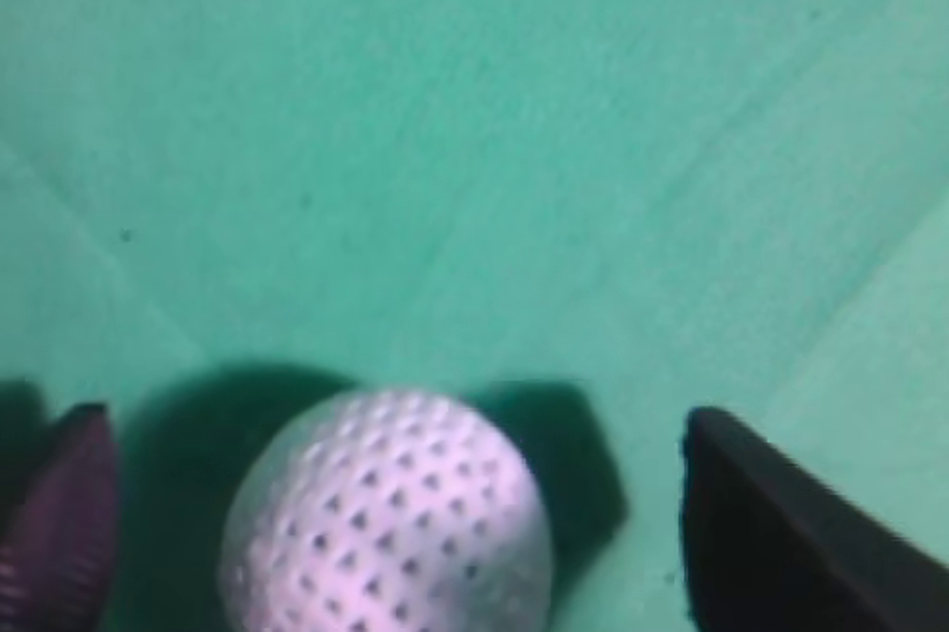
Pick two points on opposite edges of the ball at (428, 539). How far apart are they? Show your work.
True span ≈ 4.1 cm
Edges: (223, 539), (549, 539)
Span in pixels = 549 - 223 = 326 px
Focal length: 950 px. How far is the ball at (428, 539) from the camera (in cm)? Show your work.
Distance from the camera = focal length * true span / span in pixels = 950 * 4.1 / 326 = 11.9 cm
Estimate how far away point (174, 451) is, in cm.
15.0
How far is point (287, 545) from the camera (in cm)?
11.3
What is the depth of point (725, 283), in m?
0.15
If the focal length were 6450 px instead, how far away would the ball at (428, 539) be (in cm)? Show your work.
Distance from the camera = focal length * true span / span in pixels = 6450 * 4.1 / 326 = 81.1 cm
